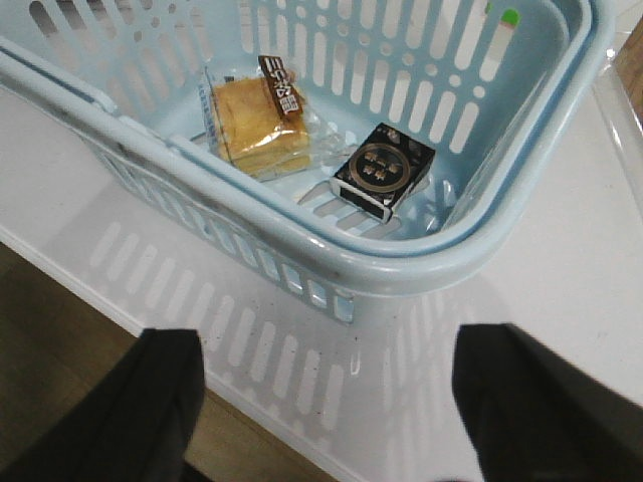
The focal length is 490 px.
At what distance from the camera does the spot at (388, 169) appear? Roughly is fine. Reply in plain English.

About 39 cm from the camera.

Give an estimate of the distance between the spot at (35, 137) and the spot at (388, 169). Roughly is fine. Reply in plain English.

That's roughly 31 cm.

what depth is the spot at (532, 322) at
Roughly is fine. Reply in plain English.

About 36 cm.

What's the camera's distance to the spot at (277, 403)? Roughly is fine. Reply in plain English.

Close to 33 cm.

